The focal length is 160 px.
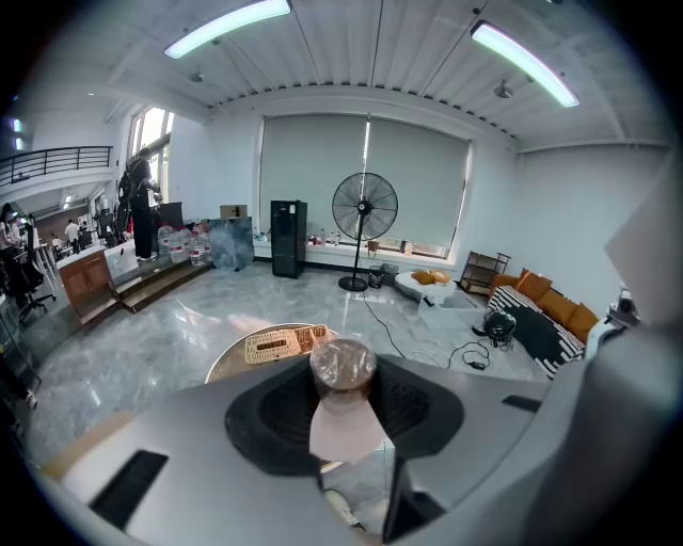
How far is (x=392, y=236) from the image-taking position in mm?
2711

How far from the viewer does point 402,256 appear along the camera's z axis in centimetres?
266.3

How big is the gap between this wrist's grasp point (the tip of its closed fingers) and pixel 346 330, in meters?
1.437

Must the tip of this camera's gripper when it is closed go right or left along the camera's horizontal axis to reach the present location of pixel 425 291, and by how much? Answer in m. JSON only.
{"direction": "right", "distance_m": 1.005}

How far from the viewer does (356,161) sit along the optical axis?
7.590ft

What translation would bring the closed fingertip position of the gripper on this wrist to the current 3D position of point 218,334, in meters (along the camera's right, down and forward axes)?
(-1.097, 0.485, 1.050)

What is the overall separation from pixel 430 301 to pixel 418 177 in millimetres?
2088

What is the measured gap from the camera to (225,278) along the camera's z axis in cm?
209.3

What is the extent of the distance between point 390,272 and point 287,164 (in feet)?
8.173

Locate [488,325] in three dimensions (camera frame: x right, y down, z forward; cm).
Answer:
(175.9, 63.6, 150.0)

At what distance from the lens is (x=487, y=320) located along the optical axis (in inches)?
64.28

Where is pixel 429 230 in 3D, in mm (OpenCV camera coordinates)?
(1559, -760, 2630)

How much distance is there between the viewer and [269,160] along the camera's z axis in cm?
235.1

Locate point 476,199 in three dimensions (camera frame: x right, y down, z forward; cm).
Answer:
(232.9, -127.8, 217.8)

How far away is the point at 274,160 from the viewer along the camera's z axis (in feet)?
7.715

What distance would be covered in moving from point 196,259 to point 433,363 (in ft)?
11.412

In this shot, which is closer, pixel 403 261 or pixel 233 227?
pixel 233 227

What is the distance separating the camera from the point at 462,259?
2.564 meters

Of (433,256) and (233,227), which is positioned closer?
(233,227)

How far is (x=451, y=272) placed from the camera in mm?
2662

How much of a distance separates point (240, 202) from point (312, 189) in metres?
1.318

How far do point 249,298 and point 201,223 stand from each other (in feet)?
6.705

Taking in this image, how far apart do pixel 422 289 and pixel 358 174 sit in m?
1.626

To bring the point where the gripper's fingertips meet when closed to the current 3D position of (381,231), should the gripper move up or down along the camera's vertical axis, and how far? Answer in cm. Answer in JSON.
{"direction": "up", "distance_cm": 57.4}

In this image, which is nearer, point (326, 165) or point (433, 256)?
point (326, 165)
